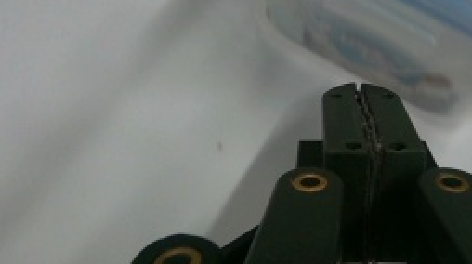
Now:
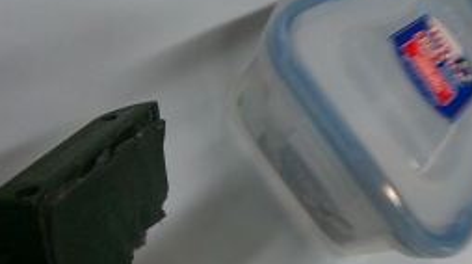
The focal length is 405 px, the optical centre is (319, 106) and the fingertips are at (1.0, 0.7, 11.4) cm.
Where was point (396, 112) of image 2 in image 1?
out of view
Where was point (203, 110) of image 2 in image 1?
[235, 39]
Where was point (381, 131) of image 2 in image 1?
out of view
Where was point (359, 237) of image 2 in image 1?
[462, 91]
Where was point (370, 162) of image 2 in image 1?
out of view
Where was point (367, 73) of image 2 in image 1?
out of view
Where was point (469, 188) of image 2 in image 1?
out of view
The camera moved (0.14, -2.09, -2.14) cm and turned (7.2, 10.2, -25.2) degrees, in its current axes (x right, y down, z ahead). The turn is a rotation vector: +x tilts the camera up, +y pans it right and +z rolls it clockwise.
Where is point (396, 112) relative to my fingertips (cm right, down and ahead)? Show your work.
Same point in image 1: out of view, so can't triangulate
Estimated depth ~ 12.5 cm
Right of the camera = (x - centre x) * depth / focal length = (396 - 319) * 12.5 / 405 = 2.4 cm
Down from the camera = (y - centre y) * depth / focal length = (112 - 106) * 12.5 / 405 = 0.2 cm
From the fingertips = (right, down, depth) - fingertips = (2.4, 0.2, 12.5) - (1.0, 0.7, 11.4) = (1.4, -0.5, 1.1) cm
Between the fingers? maybe
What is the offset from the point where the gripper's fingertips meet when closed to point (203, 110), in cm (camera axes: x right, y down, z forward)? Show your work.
Same point in image 1: (235, 39)
Lens distortion: small
Corrected for the turn = (235, 39) rotated by (-7.2, -10.2, 25.2) degrees = (188, 41)
Disparity in y = 41 - 110 = -69 px
Pixels from centre = 41 - 106 = -65 px
Depth = (focal length * move down - pixels from centre * move ahead) / disparity = (405 * (-2.09) - (-65) * (-2.14)) / (-69) = (-846.45 - 139.1) / (-69) = -985.55 / (-69) = 14.3 cm
Right of the camera = (x - centre x) * depth / focal length = (203 - 319) * 14.3 / 405 = -4.1 cm
Down from the camera = (y - centre y) * depth / focal length = (110 - 106) * 14.3 / 405 = 0.1 cm
From the fingertips = (right, down, depth) - fingertips = (-4.1, 0.1, 14.3) - (1.0, 0.7, 11.4) = (-5.1, -0.6, 2.9) cm
Between the fingers? no
